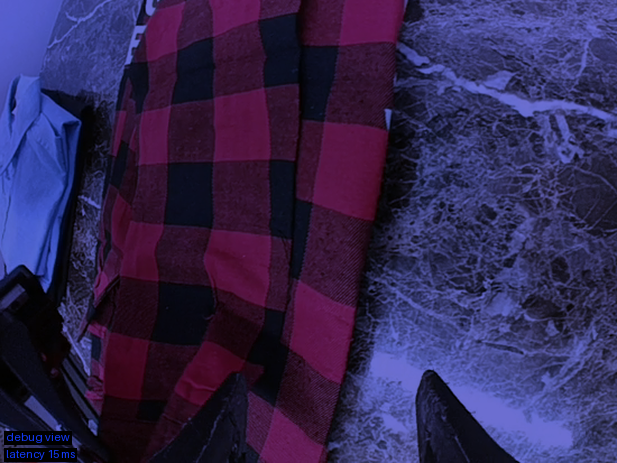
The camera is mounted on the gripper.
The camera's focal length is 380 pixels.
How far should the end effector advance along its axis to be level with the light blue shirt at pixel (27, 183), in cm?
roughly 24.0 cm

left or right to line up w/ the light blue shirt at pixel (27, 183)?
left

